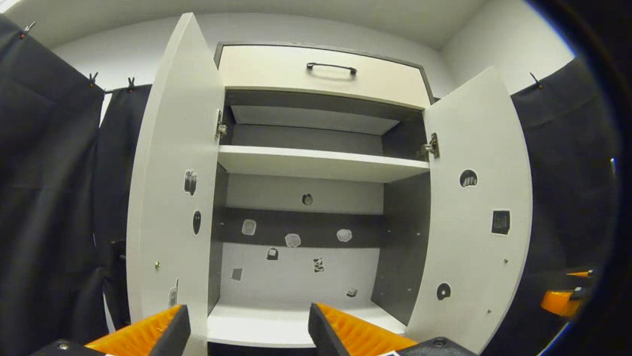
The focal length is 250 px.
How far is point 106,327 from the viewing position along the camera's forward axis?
0.59 m

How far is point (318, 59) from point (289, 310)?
2.473 ft

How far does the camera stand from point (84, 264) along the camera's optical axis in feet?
1.94

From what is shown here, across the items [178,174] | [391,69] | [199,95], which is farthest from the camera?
[391,69]

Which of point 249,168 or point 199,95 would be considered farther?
point 249,168

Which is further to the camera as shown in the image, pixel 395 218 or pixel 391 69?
pixel 395 218

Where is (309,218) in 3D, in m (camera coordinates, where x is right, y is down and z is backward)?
(-0.017, 0.137, -0.709)

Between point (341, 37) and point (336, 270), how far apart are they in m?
1.56

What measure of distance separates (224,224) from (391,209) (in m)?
0.49

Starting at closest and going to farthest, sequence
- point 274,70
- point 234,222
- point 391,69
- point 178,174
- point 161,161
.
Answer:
point 161,161 → point 178,174 → point 274,70 → point 391,69 → point 234,222

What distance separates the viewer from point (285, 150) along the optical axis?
0.44 m

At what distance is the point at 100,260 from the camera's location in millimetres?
681

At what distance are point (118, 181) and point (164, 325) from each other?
3.447 feet

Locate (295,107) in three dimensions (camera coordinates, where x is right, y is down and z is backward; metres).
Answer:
(-0.043, -0.190, -0.554)

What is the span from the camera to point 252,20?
1.30 m

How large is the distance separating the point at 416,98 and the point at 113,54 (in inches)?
71.25

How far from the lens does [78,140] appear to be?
0.62 metres

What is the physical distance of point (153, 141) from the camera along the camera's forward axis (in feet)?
0.58

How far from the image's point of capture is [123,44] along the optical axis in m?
1.04

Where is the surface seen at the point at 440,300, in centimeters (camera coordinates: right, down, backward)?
(26.8, 25.8, -37.8)

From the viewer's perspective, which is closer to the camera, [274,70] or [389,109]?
[274,70]

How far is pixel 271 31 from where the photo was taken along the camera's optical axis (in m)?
1.31

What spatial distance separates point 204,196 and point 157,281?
0.653 feet
